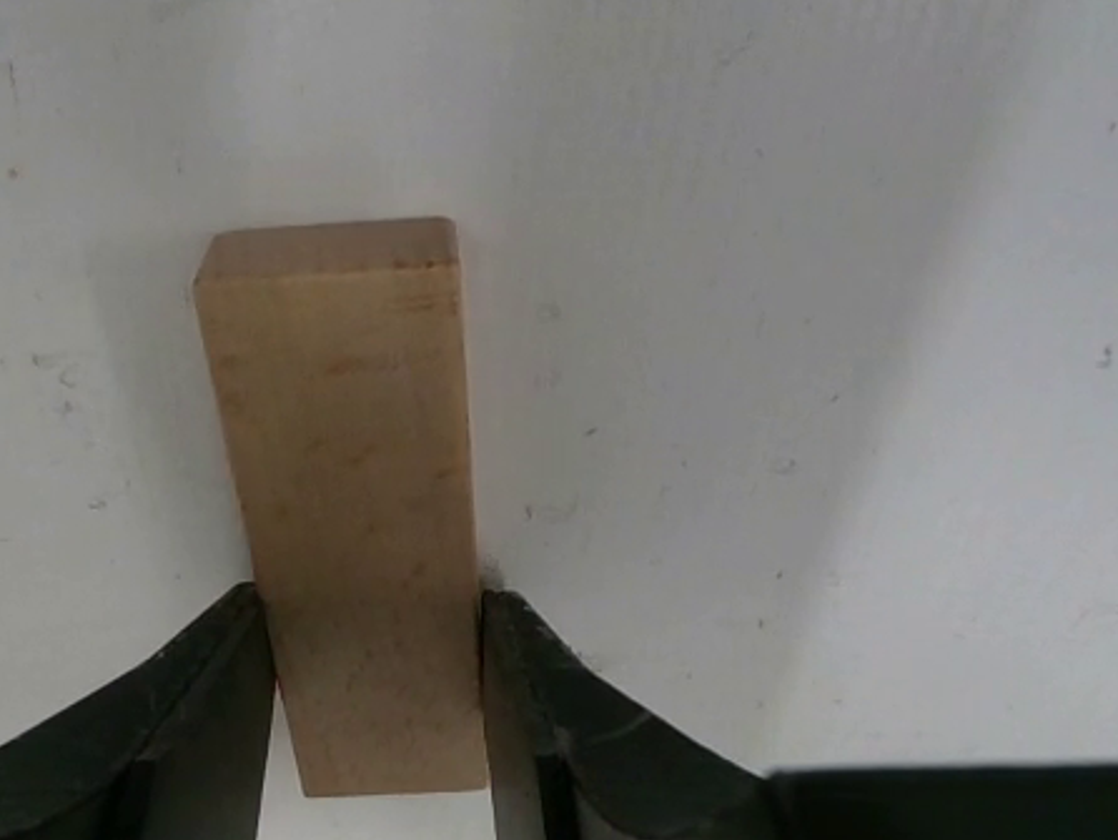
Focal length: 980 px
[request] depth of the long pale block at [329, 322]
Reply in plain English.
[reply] It's about 108 mm away.
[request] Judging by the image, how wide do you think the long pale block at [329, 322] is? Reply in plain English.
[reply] I'd say 28 mm.
